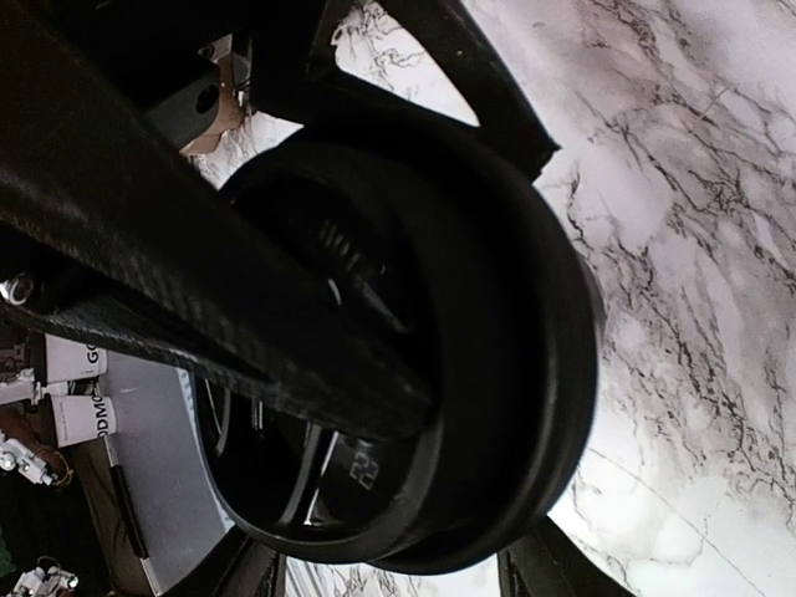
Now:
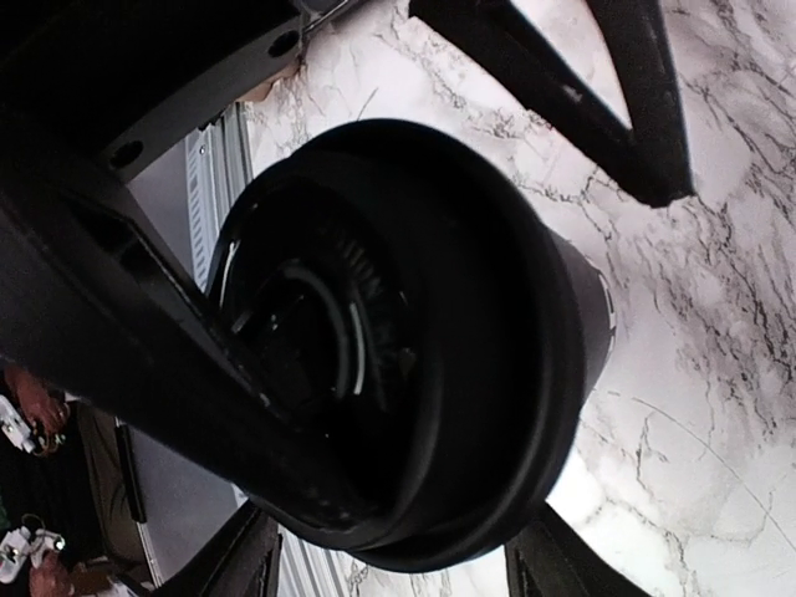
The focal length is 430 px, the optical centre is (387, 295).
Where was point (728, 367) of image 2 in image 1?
[654, 406]
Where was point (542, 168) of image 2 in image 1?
hidden
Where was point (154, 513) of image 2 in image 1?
[154, 547]
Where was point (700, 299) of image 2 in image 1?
[623, 342]
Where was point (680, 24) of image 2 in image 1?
[599, 58]
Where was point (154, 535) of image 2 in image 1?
[157, 569]
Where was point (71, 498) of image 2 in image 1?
[74, 538]
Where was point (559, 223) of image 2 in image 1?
hidden
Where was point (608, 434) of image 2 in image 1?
hidden
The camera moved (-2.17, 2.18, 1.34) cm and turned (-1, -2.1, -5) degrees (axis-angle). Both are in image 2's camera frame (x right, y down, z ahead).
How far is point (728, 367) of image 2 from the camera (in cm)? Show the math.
In image 1: (654, 406)
Lens distortion: too large to triangulate
Depth by eye ≈ 11.8 cm
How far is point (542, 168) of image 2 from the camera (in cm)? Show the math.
In image 1: hidden, so can't triangulate
Depth by eye ≈ 17.1 cm
